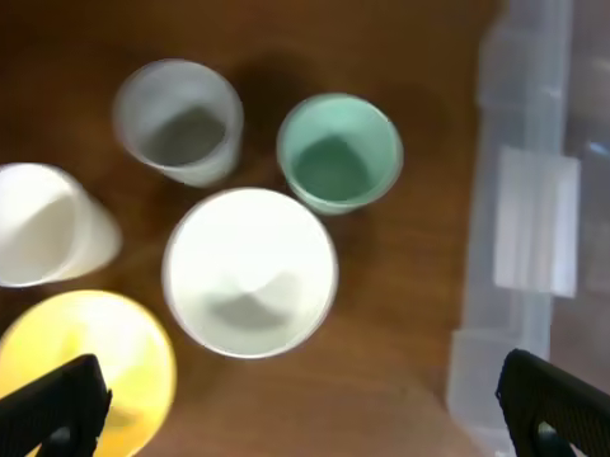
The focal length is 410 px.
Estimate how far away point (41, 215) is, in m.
0.316
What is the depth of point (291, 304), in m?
0.333
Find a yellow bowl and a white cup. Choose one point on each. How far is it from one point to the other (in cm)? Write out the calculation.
Yellow bowl: pixel (87, 321), depth ≈ 31.8 cm
White cup: pixel (177, 103), depth ≈ 31.7 cm
Offset in the image plane ≈ 18.3 cm
Depth offset = 31.8 - 31.7 = 0.1 cm
Distance = √(offset in the image plane² + depth offset²) = √(18.3² + 0.1²) = 18.3 cm
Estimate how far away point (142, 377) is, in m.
0.317
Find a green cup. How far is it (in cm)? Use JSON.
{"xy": [338, 137], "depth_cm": 33.2}
